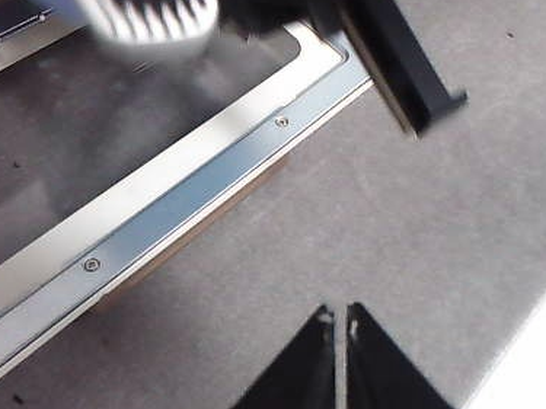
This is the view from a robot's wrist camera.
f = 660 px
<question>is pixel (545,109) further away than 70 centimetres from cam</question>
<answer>No</answer>
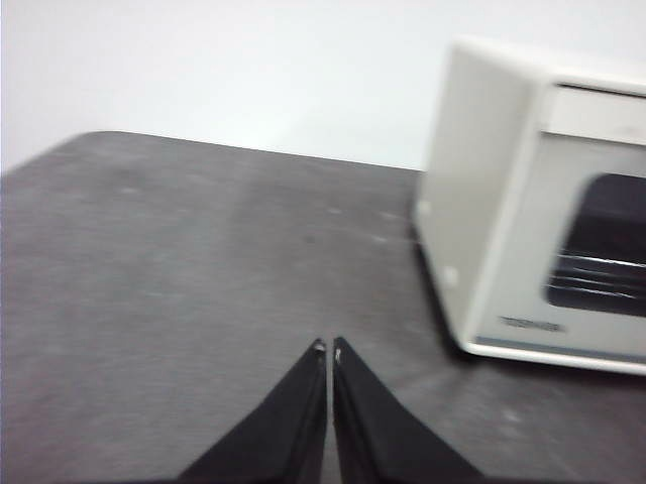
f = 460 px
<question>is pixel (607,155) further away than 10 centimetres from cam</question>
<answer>Yes</answer>
